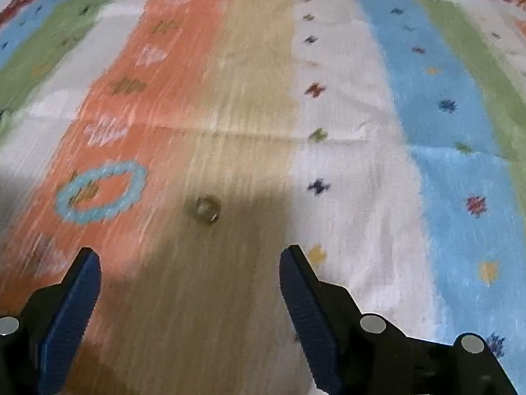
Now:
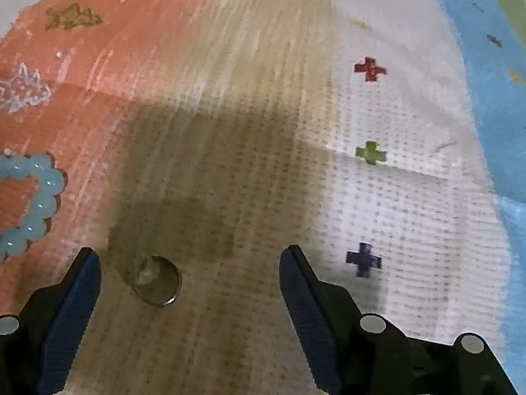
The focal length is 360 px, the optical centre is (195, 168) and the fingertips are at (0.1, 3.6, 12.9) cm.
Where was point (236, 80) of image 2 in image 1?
[235, 109]
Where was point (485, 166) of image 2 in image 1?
[400, 130]
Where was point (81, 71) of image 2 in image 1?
[143, 116]
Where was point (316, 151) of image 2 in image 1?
[283, 140]
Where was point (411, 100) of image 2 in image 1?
[345, 102]
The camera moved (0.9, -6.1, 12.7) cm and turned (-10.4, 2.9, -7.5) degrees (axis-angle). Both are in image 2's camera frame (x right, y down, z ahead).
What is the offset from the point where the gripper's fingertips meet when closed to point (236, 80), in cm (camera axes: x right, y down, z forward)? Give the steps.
Match in image 1: (235, 109)
Lens distortion: small
Corrected for the turn = (235, 109) rotated by (10.4, -2.9, 7.5) degrees = (230, 45)
Disparity in y = 45 - 80 = -35 px
Pixels from centre = 45 - 168 = -123 px
Depth = (focal length * move down - pixels from centre * move ahead) / disparity = (360 * (-6.1) - (-123) * 12.7) / (-35) = (-2196 - (-1562.1)) / (-35) = -633.9 / (-35) = 18.1 cm
Right of the camera = (x - centre x) * depth / focal length = (236 - 195) * 18.1 / 360 = 2.1 cm
Down from the camera = (y - centre y) * depth / focal length = (80 - 168) * 18.1 / 360 = -4.4 cm
Offset = (right, down, depth) - fingertips = (2.1, -4.4, 18.1) - (0.1, 3.6, 12.9) = (2.0, -8.0, 5.2) cm
Would the fingertips close on that exact spot? no
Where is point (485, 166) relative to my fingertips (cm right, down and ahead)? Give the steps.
Match in image 1: (400, 130)
Lens distortion: too large to triangulate
Estimated depth: about 15.7 cm
Right of the camera: about 16.7 cm
Down from the camera: about -0.1 cm
Offset = (right, down, depth) - fingertips = (16.7, -0.1, 15.7) - (0.1, 3.6, 12.9) = (16.6, -3.7, 2.8) cm
Would the fingertips close on that exact spot? no
